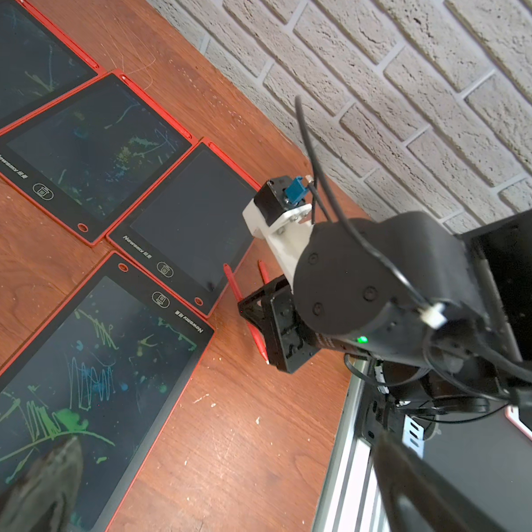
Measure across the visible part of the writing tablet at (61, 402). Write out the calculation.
Actual size ≈ 14.2 cm
Opposite edges: (9, 360), (140, 467)
Apparent size = √((140 - 9)² + (467 - 360)²) = 169 px
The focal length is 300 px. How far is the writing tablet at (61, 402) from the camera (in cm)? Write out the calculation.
Distance from the camera = focal length · actual size / apparent size = 300 · 14.2 / 169 = 25.2 cm
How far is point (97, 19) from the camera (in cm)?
42.7
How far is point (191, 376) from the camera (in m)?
0.312
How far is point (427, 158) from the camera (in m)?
0.482
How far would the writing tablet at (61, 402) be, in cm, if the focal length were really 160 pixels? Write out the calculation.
Distance from the camera = focal length · actual size / apparent size = 160 · 14.2 / 169 = 13.4 cm
